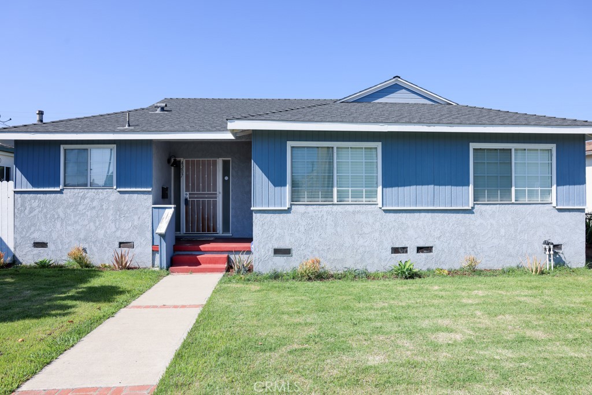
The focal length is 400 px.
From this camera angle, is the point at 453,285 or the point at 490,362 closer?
the point at 490,362

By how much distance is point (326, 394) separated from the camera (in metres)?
3.33

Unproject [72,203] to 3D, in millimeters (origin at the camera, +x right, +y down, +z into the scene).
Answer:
(-5394, 140, 9578)

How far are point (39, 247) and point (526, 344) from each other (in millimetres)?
10213

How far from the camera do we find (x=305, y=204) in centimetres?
870

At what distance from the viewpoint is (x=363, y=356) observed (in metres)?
4.10

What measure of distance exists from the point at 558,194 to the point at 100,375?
32.1ft

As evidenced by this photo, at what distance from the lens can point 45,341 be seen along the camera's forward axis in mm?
4602

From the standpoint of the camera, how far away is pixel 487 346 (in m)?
4.38

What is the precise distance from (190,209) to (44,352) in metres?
7.28

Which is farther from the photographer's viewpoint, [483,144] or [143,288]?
[483,144]

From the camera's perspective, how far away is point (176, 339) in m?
4.84

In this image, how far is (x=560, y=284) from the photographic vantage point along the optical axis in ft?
25.0

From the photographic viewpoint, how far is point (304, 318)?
5.44 meters

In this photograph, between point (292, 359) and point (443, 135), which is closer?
point (292, 359)

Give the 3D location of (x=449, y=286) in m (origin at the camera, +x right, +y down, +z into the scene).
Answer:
(2.90, 1.68, 7.50)

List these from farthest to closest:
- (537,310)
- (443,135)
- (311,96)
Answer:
(311,96)
(443,135)
(537,310)

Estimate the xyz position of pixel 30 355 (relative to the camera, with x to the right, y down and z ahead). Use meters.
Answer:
(-2.80, 1.67, 4.20)

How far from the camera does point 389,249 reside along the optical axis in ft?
28.9

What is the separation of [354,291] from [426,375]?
11.5 feet

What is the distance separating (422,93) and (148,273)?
8411 millimetres

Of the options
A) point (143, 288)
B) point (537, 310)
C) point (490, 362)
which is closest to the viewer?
point (490, 362)

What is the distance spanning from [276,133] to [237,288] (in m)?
3.37
